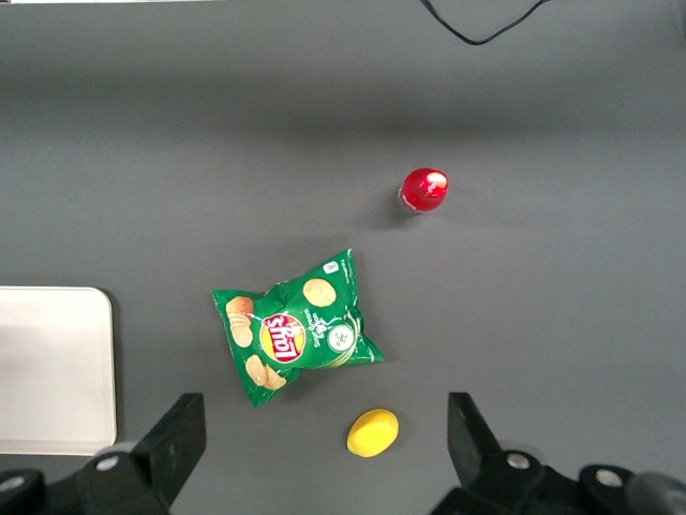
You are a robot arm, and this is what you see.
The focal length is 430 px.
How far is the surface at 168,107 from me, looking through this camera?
22.9 in, roughly.
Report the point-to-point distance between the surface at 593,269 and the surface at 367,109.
It comes to 15.4 in.
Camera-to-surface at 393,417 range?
I'd estimate 23.7 in.
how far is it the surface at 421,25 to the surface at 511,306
Somewhere around 16.0 in.
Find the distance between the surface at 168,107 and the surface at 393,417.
Best guess: 20.9 in.
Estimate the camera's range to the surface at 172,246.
Approximately 23.5 in.
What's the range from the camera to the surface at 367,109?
Somewhere near 23.0 in.
